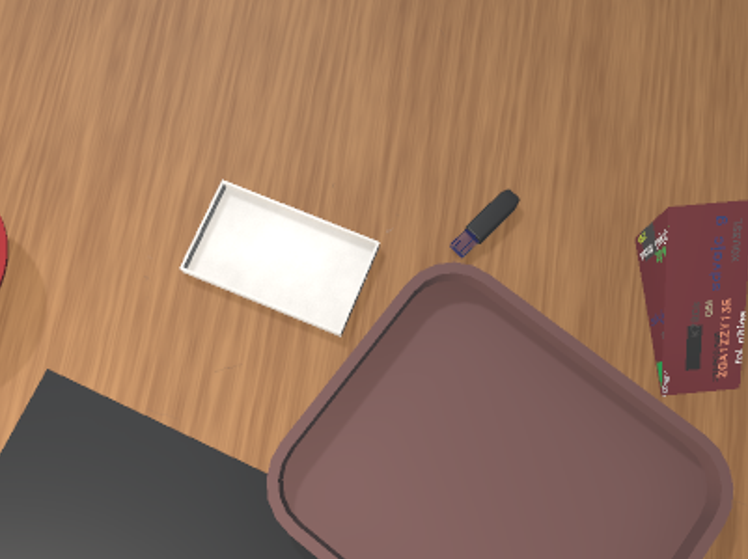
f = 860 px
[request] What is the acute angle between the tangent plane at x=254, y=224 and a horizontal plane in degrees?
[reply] 0
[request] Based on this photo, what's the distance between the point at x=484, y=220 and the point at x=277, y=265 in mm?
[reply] 138
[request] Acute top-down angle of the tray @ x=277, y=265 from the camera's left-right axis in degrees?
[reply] 23
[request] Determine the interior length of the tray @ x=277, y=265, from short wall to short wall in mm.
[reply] 109
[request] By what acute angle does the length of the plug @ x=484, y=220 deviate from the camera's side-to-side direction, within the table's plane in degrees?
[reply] 44
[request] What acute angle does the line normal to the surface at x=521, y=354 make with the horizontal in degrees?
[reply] 90
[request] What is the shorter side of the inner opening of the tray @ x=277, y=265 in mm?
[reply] 62
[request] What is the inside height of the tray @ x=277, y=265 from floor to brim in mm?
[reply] 10
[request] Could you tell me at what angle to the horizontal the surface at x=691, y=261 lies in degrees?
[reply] 34
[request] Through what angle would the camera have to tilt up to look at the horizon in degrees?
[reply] 78
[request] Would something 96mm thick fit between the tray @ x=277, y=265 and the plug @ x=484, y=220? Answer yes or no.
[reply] No.
